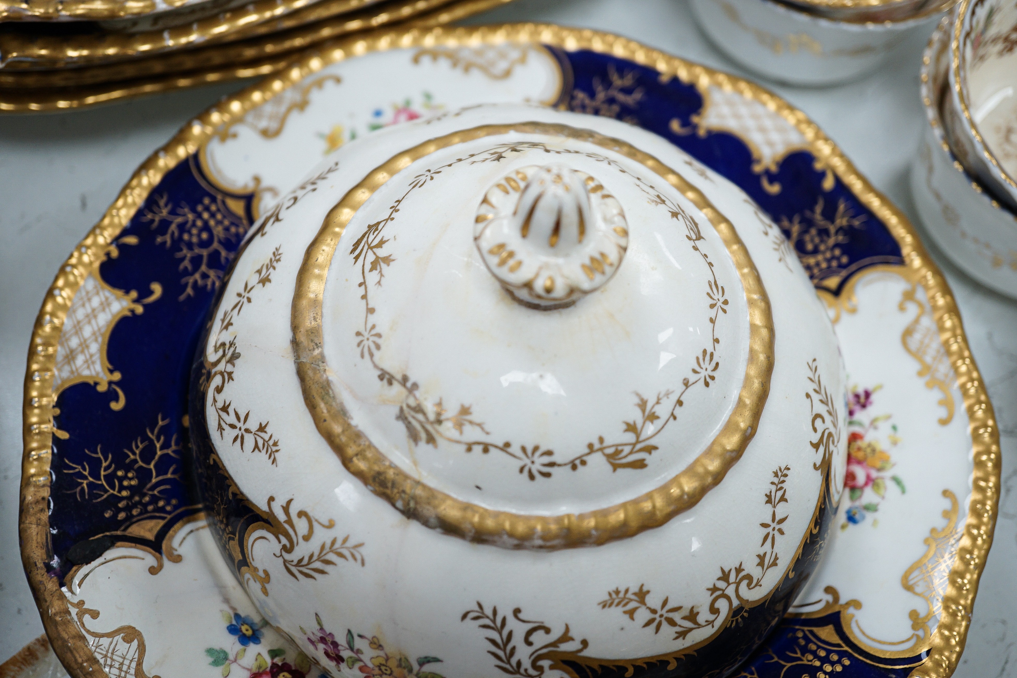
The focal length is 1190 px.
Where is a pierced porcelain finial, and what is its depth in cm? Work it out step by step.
Location: (550, 234)
Edges: (477, 215), (623, 252)
Apparent size = sqrt((623 - 477)^2 + (252 - 215)^2) = 151 px
Physical size ≈ 2.7 cm
Depth = focal length * physical size / apparent size = 1190 * 2.7 / 151 = 21.3 cm
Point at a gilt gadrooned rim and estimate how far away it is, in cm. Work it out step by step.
Location: (503, 521)
Edges: (296, 338), (756, 427)
Apparent size = sqrt((756 - 296)^2 + (427 - 338)^2) = 469 px
Physical size ≈ 9.4 cm
Depth = focal length * physical size / apparent size = 1190 * 9.4 / 469 = 23.9 cm
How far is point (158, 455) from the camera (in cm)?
30.0
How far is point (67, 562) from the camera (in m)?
0.276
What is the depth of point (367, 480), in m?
0.238
